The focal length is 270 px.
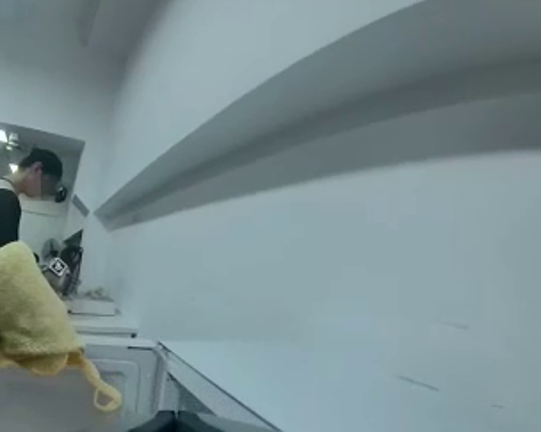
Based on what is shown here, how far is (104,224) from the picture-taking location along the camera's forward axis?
6.939 ft

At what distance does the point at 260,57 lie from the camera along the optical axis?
1.846 ft

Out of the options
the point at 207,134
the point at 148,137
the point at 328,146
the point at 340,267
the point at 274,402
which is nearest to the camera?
the point at 274,402

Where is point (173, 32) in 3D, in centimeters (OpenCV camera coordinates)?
(-37.1, -85.4, 110.9)

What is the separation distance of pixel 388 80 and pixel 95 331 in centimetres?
139.3

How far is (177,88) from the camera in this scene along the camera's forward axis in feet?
3.00

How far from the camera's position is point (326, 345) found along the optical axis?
47.9 centimetres

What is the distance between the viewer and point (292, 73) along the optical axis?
20.22 inches

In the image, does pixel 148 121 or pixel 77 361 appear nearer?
pixel 77 361

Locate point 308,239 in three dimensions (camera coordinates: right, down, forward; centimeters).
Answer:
(7.9, 4.6, 57.9)

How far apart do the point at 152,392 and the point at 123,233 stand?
154.8 cm

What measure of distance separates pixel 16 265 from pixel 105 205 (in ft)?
6.21

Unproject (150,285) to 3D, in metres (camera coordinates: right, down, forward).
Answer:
(-0.538, 0.309, 1.113)

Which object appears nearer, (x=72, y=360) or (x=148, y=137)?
(x=72, y=360)

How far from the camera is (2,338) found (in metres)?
0.09

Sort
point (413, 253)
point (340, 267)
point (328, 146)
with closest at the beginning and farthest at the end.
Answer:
point (413, 253), point (340, 267), point (328, 146)

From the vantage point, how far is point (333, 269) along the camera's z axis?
521 millimetres

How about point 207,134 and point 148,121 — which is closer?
point 207,134

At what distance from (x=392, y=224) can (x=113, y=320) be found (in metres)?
1.38

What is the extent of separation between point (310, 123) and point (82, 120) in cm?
237.1

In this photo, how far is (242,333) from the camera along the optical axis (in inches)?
25.04

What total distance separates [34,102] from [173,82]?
190.9 centimetres

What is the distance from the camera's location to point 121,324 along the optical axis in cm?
116.9
